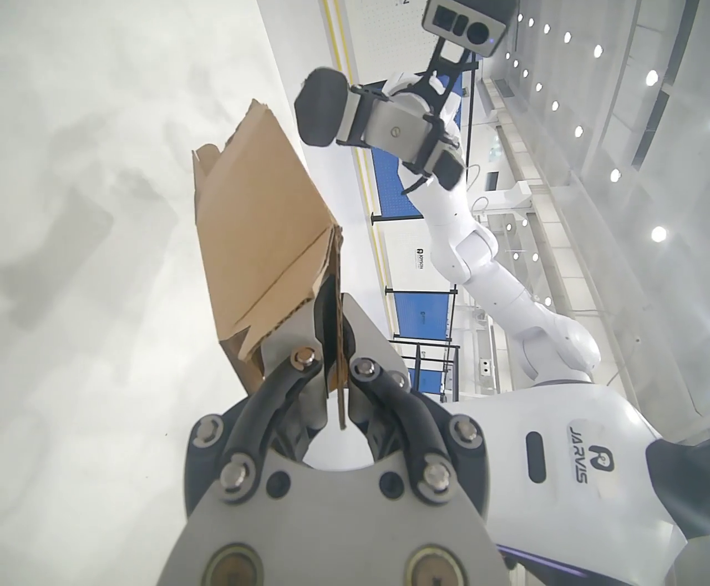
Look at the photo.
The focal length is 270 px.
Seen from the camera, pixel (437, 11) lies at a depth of 0.19 m.
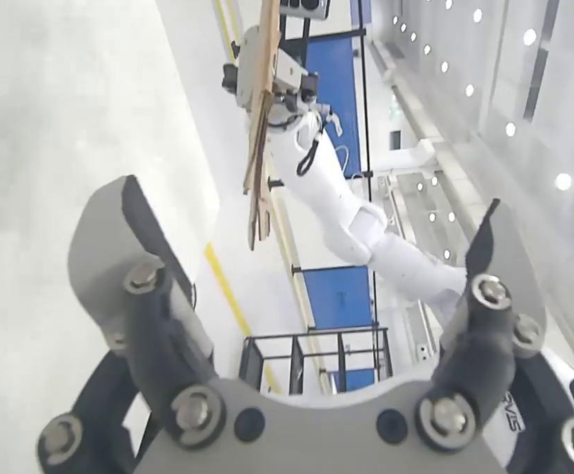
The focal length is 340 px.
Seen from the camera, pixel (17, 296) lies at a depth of 0.32 m.
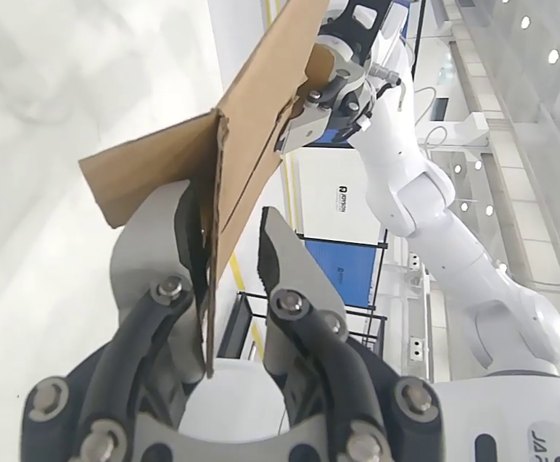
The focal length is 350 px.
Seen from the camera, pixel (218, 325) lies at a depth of 2.45 m.
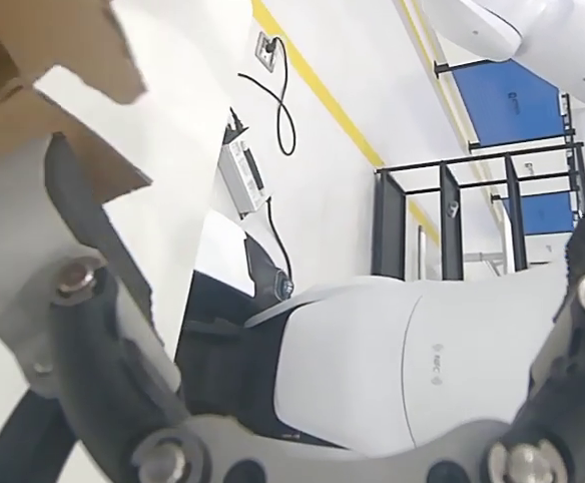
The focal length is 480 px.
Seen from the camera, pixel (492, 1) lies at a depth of 0.35 m.
